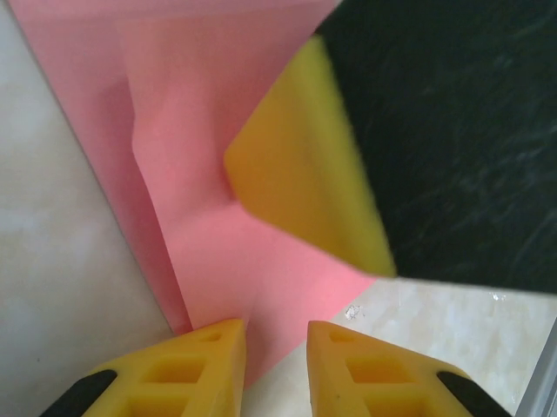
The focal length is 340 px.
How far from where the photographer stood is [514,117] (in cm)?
3.6

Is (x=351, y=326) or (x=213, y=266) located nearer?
(x=213, y=266)

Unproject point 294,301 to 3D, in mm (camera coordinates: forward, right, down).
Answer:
(109, 7, 28)

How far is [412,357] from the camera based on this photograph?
0.227ft

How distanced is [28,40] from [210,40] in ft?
0.144

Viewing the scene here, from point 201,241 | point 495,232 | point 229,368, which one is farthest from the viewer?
point 201,241

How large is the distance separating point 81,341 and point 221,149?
0.194ft

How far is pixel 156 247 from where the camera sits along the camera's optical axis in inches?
3.42

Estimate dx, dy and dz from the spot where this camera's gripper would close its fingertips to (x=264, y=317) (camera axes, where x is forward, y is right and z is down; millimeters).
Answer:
(9, -3, -3)

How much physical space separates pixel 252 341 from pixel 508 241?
3.01 inches

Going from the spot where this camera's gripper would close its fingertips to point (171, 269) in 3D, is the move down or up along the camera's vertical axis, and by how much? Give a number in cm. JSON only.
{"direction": "up", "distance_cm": 1.9}

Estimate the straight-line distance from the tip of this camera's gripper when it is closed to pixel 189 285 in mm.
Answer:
27

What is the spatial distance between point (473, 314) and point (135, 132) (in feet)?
0.549

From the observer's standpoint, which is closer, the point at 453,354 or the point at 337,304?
the point at 337,304

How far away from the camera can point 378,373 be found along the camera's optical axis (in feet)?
0.235

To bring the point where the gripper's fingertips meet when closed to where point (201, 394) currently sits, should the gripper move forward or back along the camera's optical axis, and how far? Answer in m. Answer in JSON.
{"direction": "back", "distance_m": 0.037}

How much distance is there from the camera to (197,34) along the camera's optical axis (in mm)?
95

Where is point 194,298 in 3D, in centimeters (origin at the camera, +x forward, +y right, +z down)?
(9.1, -2.1, 2.3)

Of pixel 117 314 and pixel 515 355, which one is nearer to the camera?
pixel 117 314

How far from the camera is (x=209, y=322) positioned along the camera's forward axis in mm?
93

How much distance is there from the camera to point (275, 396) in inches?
4.06

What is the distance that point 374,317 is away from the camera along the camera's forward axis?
0.417 feet

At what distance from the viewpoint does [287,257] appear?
0.354 ft

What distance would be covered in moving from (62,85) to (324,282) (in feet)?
0.302

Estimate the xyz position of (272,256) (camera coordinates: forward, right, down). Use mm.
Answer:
(105, 0, 14)

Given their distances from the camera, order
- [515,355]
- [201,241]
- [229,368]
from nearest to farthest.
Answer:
[229,368]
[201,241]
[515,355]

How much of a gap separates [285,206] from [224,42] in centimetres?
6.2
